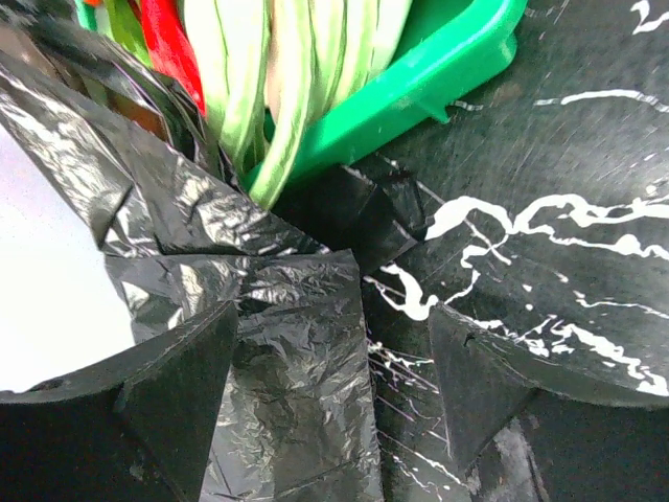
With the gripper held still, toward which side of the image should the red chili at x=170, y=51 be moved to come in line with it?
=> Right.
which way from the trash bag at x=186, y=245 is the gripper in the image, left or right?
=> Right.
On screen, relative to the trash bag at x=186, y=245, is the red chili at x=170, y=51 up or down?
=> Up.
